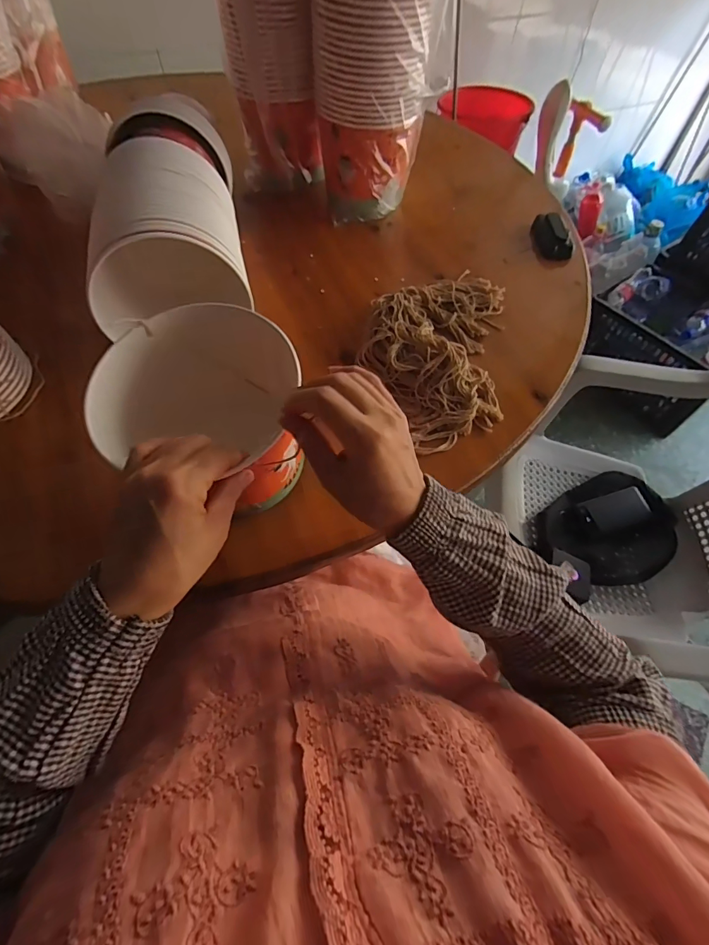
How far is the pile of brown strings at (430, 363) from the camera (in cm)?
53.5
